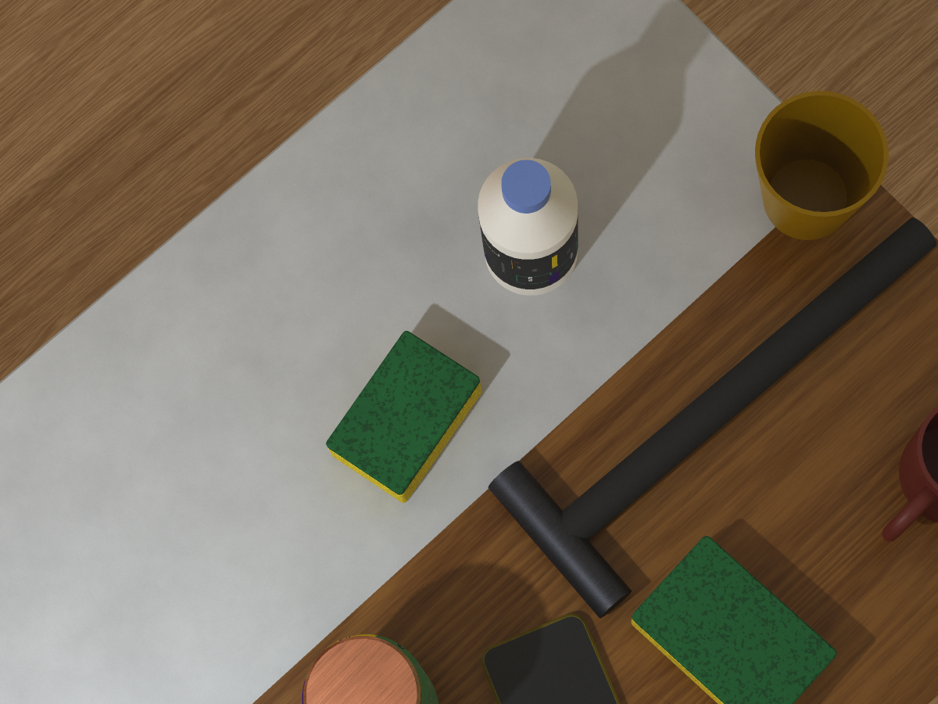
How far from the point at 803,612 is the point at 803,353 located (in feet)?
0.546

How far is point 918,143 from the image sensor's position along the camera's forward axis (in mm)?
2157

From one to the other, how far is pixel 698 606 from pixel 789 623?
0.187ft

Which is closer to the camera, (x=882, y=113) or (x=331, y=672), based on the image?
(x=331, y=672)

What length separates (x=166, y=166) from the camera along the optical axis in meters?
2.192

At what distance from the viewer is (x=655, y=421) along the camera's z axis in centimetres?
138.3

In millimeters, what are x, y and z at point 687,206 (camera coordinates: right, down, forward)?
(146, -97, 1419)

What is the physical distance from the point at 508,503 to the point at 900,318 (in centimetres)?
28.7

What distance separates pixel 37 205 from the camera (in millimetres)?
2189

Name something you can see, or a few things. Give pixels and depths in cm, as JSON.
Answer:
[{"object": "sponge", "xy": [404, 416], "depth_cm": 135.7}, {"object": "mug", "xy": [918, 479], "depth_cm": 131.0}]

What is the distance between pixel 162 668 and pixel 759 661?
38.0cm

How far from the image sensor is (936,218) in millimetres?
2136

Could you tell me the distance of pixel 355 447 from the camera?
1354 millimetres

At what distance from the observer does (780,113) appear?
4.407 feet

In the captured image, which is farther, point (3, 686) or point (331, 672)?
point (3, 686)

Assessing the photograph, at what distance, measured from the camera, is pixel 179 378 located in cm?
140.8

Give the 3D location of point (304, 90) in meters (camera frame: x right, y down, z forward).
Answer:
(-0.171, -0.272, 2.205)

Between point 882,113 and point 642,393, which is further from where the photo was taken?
point 882,113
